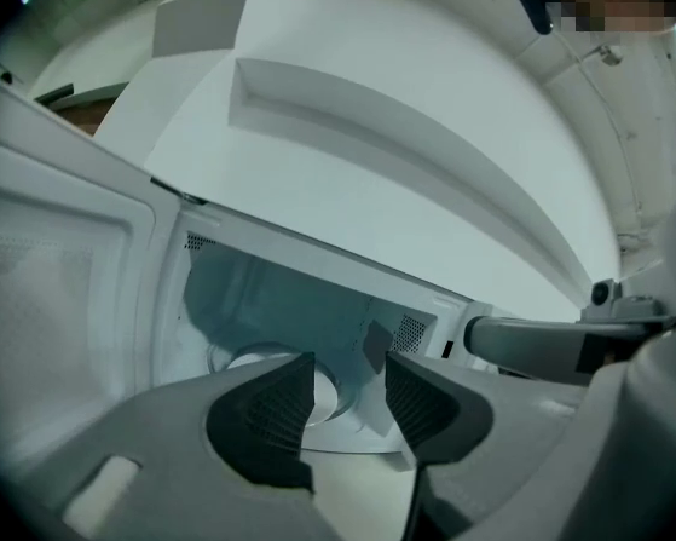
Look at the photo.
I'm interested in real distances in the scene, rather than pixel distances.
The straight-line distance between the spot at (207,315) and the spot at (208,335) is 36 mm.
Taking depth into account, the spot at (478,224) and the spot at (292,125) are 763 mm apart.
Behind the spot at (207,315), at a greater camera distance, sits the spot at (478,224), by 299 mm.
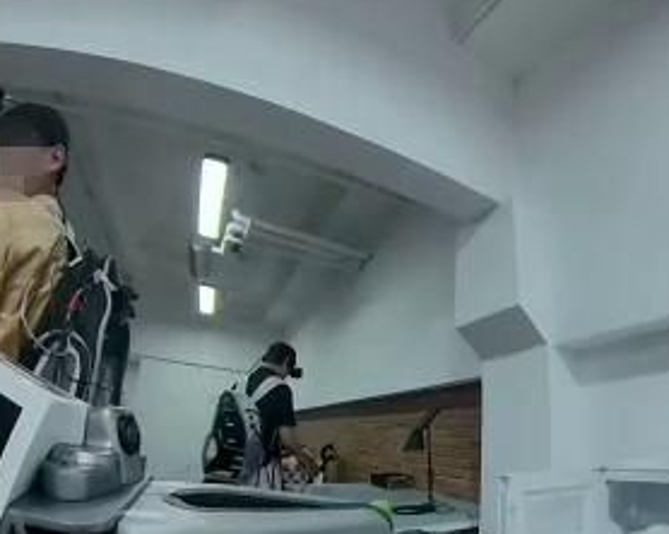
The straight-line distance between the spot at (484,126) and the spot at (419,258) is 1148 mm.
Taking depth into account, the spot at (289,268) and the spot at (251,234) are 1407 mm apart.
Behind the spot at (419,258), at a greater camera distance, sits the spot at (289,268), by 2334 mm.
